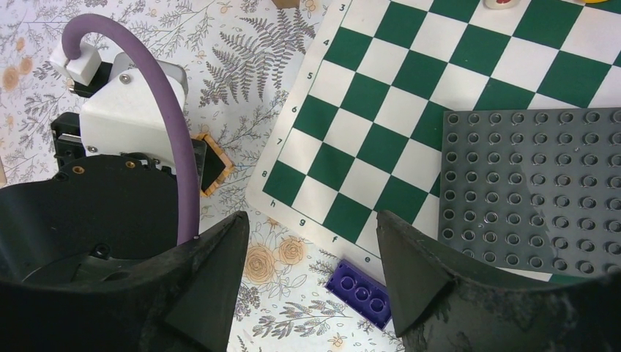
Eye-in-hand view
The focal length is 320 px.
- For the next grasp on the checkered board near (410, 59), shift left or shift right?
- From what I can see, right.
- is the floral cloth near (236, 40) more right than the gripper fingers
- no
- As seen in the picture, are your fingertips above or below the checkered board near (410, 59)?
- The fingertips appear below the checkered board near (410, 59) in the picture.
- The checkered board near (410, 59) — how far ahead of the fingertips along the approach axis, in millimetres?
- 190 millimetres from the fingertips.
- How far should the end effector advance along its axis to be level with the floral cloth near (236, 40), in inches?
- 10.5 inches.
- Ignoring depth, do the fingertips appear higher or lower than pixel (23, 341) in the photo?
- The fingertips are higher in the photo.
